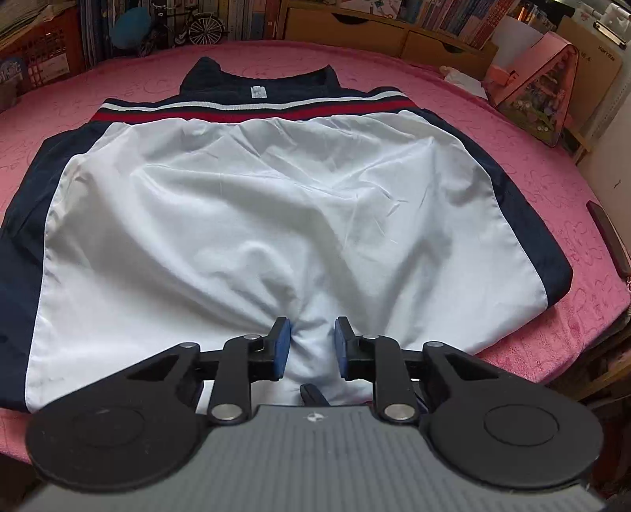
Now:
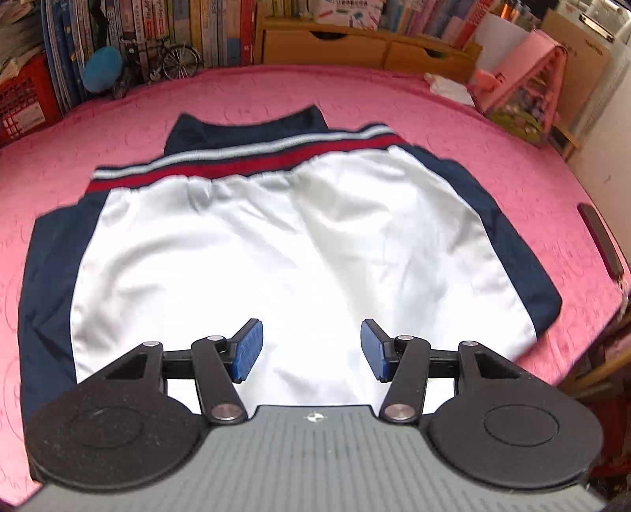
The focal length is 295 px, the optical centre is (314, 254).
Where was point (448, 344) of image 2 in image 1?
[455, 292]
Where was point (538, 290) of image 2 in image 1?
[549, 255]
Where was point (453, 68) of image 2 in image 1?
[469, 64]
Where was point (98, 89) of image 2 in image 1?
[124, 46]
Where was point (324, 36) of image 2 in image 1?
[345, 20]
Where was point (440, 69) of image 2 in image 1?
[456, 63]
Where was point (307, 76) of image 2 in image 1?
[325, 54]
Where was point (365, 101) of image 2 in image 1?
[380, 79]
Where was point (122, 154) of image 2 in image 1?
[139, 99]
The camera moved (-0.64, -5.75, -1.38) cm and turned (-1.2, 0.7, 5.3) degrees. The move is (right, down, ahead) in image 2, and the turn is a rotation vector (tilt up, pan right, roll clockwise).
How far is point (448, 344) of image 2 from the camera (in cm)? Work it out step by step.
Same point in image 1: (455, 292)
Lens distortion: too large to triangulate
Estimated depth ~ 21.0 cm
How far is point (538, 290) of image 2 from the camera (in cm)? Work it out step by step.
Same point in image 1: (549, 255)
Lens distortion: too large to triangulate
Estimated depth ~ 22.4 cm
